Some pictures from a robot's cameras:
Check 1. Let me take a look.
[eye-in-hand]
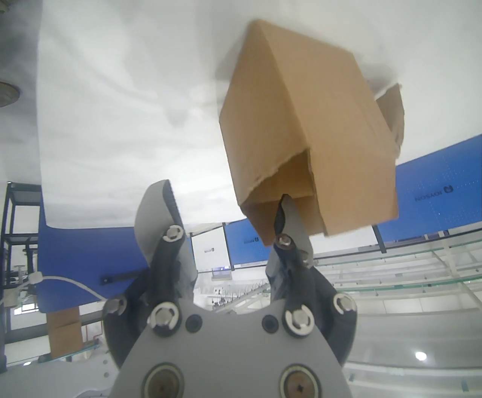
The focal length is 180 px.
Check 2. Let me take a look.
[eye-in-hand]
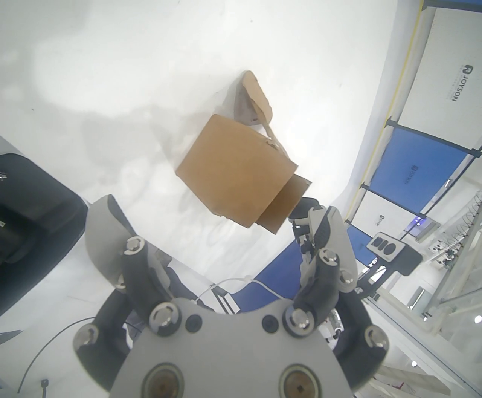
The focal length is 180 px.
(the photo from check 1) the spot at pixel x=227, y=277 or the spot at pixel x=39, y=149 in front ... The spot at pixel x=39, y=149
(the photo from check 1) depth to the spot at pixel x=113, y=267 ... 0.49 m
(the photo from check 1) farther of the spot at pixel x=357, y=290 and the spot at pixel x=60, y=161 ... The spot at pixel x=357, y=290
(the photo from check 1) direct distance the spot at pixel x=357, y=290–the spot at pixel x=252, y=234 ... 3.16 m
